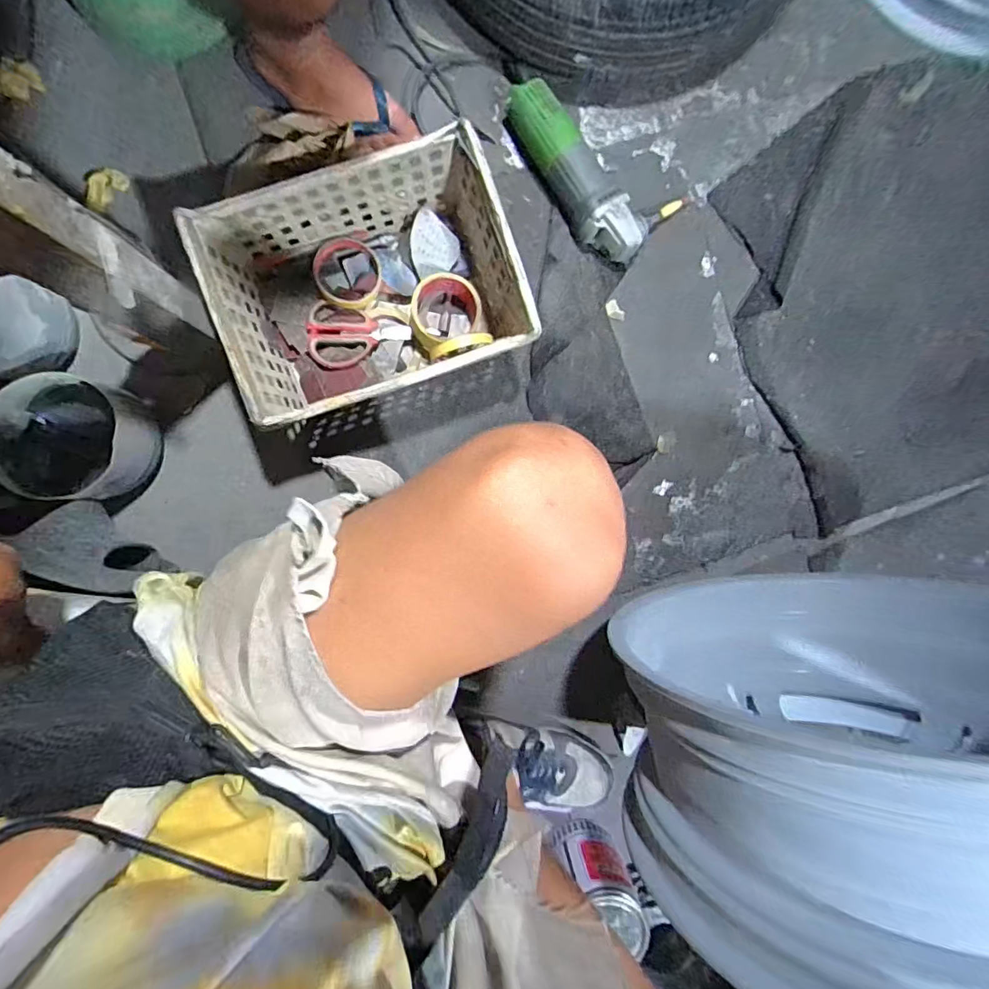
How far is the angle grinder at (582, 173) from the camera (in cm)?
65.3
